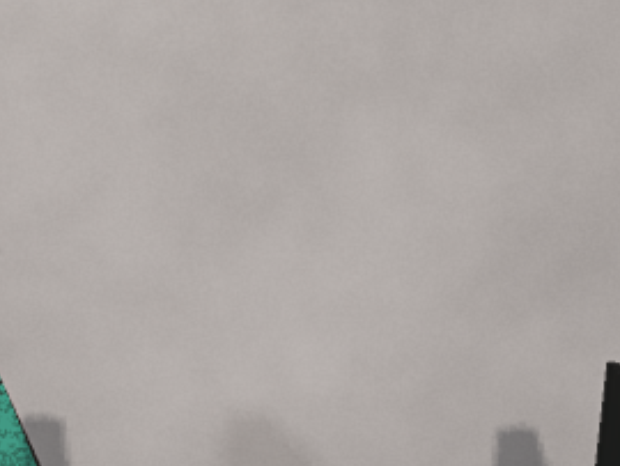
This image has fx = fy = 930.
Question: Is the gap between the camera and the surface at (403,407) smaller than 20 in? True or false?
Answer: true

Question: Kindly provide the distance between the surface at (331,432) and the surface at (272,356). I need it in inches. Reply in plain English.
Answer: The distance from the surface at (331,432) to the surface at (272,356) is 1.0 in.

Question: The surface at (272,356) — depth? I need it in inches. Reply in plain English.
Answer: From the lens, the surface at (272,356) is about 8.9 in away.

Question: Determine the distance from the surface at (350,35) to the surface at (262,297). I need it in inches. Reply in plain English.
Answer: The actual distance between the surface at (350,35) and the surface at (262,297) is close to 2.5 in.

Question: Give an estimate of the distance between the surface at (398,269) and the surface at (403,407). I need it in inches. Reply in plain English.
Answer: The surface at (403,407) lies at a distance from the surface at (398,269) of about 1.4 in.

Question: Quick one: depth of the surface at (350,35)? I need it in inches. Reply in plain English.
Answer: The image puts the surface at (350,35) at a depth of 8.3 in.

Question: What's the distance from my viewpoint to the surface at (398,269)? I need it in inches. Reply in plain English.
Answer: The estimated depth of the surface at (398,269) from the camera is 8.9 in.

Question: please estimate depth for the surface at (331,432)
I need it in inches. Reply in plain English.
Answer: The estimated depth of the surface at (331,432) from the camera is 9.2 in.

